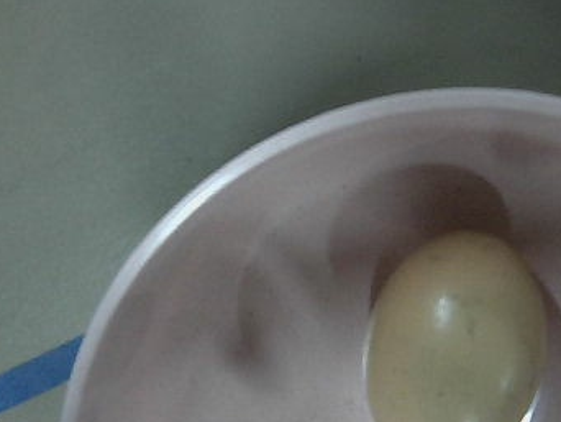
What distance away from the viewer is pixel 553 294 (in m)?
0.192

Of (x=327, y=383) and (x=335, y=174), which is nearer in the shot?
(x=335, y=174)

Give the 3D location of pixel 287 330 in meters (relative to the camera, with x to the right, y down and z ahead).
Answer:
(0.002, 0.032, 0.201)

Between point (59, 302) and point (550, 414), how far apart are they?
0.447 feet

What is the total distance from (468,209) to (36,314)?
12.0 centimetres

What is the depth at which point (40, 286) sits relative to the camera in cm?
21.5

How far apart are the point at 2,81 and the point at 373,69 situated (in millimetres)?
97

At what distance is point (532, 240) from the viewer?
7.37 inches

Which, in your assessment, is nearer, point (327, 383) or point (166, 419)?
point (166, 419)

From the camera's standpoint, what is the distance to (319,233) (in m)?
0.194

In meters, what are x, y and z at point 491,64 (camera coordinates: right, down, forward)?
(0.055, -0.038, 0.195)

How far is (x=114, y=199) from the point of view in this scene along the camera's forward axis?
21.0 centimetres

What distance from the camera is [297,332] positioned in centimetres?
20.1

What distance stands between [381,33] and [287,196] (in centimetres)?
5.2

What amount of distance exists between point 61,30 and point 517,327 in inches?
5.42

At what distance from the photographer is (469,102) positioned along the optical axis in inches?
5.16

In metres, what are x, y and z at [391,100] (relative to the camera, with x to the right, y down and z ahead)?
(0.020, -0.020, 0.135)

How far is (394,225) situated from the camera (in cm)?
19.5

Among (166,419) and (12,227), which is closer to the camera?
(166,419)

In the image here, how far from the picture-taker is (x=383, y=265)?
19.9 cm
